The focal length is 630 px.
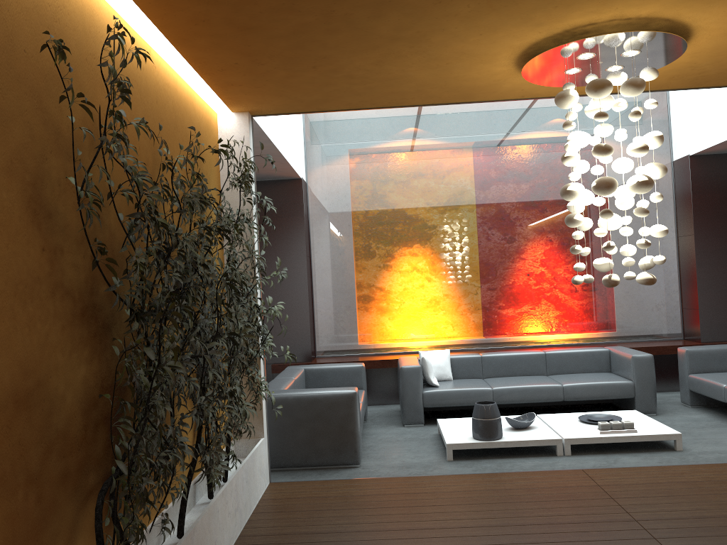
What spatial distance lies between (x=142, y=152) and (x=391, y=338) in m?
5.67

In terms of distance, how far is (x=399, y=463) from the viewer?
5487 mm

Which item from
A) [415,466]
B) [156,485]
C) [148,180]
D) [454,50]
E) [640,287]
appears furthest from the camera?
[640,287]

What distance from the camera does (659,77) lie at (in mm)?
4715

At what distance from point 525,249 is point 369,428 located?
134 inches

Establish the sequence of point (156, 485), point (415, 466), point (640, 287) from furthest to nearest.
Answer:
point (640, 287) > point (415, 466) > point (156, 485)

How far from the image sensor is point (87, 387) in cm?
264

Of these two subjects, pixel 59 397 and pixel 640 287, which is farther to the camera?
pixel 640 287

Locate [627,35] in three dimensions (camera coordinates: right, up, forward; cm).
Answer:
(153, 137, 364)

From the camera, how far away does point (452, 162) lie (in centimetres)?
864

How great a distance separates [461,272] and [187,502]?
229 inches

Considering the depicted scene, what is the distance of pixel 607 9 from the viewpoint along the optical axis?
11.3 feet

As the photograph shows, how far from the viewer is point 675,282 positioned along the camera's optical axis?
8.50 m

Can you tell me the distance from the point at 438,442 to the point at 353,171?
407 centimetres

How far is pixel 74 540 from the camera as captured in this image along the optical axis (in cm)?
247

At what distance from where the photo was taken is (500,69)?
4.33 m

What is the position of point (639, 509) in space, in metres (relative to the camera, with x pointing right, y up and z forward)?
(1.79, -1.54, 4.09)

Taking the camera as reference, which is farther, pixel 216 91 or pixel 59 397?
pixel 216 91

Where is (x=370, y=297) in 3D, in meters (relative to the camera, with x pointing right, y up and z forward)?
(0.10, -0.35, 8.64)

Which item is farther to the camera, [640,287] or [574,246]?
[640,287]

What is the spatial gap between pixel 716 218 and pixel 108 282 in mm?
7792

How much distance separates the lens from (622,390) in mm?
6749

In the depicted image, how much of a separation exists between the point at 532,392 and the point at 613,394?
87 centimetres
